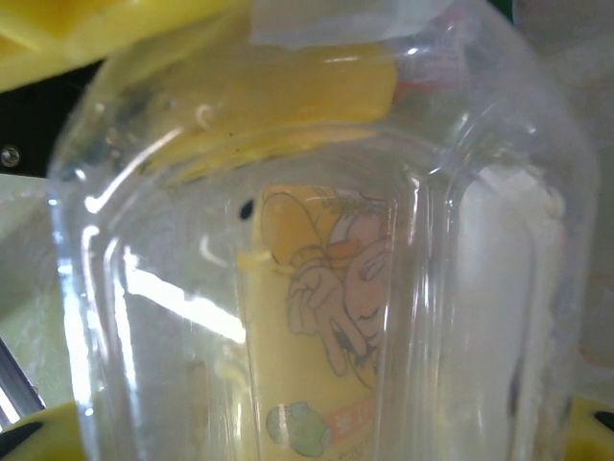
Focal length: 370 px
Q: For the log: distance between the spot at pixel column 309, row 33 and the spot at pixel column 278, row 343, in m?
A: 0.273 metres
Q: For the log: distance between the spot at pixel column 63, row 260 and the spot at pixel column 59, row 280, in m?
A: 0.016 metres
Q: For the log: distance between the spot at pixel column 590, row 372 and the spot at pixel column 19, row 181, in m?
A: 0.450 metres
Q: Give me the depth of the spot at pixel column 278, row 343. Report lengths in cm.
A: 21.8 centimetres
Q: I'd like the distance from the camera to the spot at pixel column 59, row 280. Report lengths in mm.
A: 298 millimetres
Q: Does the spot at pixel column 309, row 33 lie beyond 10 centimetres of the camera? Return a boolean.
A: True
